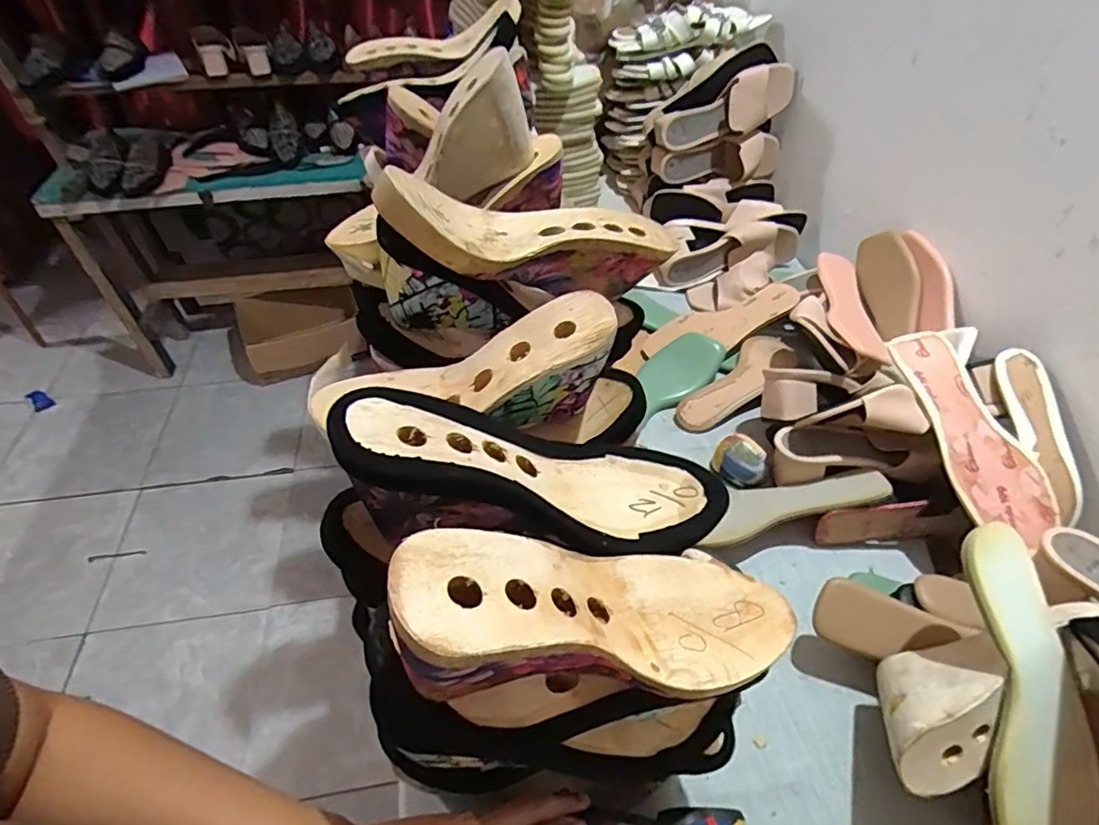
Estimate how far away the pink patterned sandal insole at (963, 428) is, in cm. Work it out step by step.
Opposite edges: (900, 336), (1040, 546)
Actual size ≈ 25.2 cm
Size in pixels = √((1040 − 900)² + (546 − 336)²) = 252 px
Focal length ≈ 570 px
Depth = focal length × actual size ÷ size in pixels = 570 × 25.2 ÷ 252 = 57.0 cm
